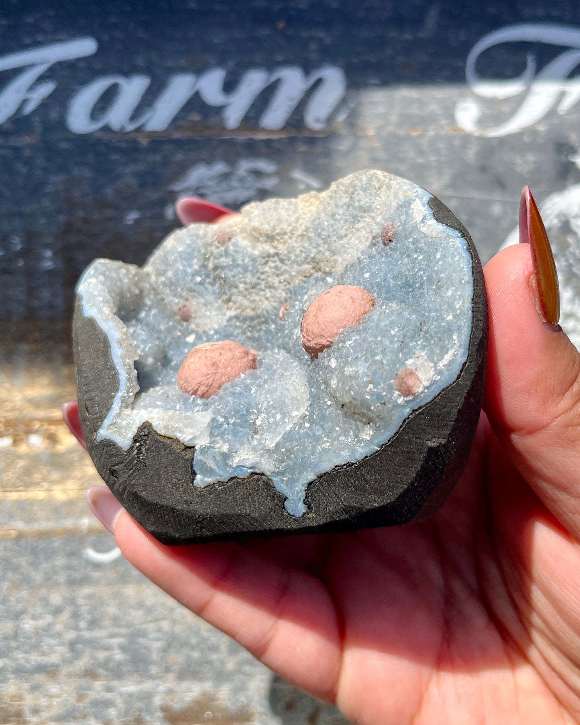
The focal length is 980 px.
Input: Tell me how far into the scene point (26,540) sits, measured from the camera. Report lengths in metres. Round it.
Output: About 0.26 meters.
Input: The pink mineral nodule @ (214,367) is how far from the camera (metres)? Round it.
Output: About 0.20 meters.
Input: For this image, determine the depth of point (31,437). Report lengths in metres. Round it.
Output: About 0.27 meters.
